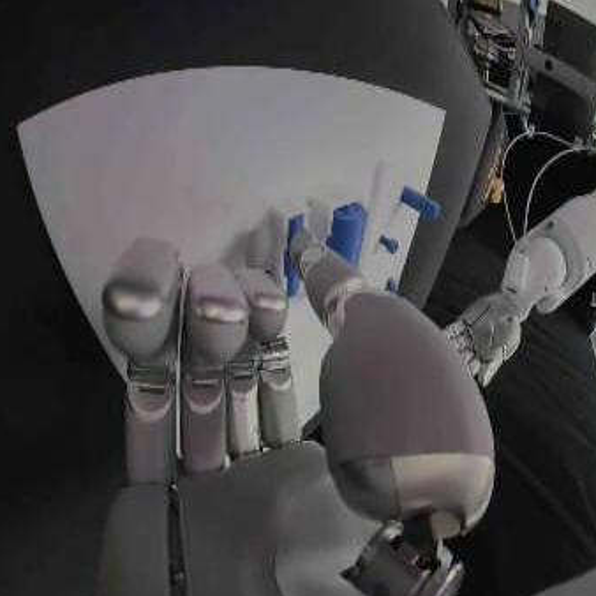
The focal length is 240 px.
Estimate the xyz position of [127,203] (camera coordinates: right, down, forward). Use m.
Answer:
(-0.077, -0.035, 0.087)

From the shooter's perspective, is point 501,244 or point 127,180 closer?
point 127,180

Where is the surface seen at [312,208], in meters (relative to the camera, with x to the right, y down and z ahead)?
(0.011, -0.054, 0.172)

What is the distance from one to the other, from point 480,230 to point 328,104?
125.91 inches

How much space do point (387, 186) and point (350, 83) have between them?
0.348 feet

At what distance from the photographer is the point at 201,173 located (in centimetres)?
10.7

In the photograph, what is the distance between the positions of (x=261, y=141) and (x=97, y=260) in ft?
0.323

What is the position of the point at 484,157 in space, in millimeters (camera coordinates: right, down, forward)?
(1044, -641, 994)

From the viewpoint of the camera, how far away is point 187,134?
0.309 feet

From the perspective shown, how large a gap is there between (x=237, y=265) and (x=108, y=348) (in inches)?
3.47

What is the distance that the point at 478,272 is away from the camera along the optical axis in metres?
1.703

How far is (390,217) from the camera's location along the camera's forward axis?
26.3 centimetres

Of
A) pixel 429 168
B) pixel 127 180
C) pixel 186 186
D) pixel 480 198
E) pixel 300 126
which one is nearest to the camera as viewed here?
pixel 127 180

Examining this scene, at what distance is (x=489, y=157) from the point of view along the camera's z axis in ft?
3.289

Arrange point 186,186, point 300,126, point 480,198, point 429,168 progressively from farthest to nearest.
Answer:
point 480,198
point 429,168
point 300,126
point 186,186

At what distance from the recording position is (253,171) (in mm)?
127

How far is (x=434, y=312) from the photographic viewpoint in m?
1.283

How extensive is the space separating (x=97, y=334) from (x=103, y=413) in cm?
5.5

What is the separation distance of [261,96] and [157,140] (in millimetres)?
58

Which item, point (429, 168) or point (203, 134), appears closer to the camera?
point (203, 134)

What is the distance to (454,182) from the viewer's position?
416 millimetres

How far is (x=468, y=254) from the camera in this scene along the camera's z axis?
6.141 feet
